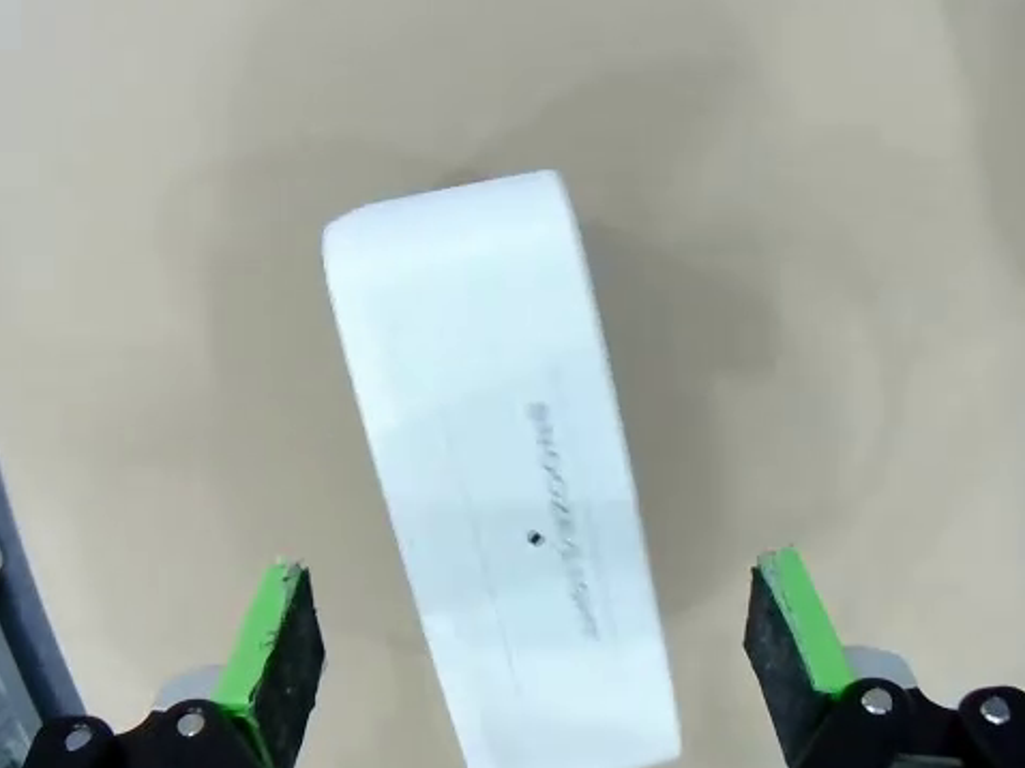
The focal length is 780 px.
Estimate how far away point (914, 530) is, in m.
0.218
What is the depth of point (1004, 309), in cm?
20.8
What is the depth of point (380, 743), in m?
0.230
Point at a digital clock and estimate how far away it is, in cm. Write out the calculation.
Pixel: (498, 479)
Endpoints: (389, 515), (629, 459)
Span in the image = √((629 - 389)² + (515 - 459)²) = 246 px
Real span ≈ 4.6 cm
Distance = focal length × real span / span in the image = 780 × 4.6 / 246 = 14.6 cm
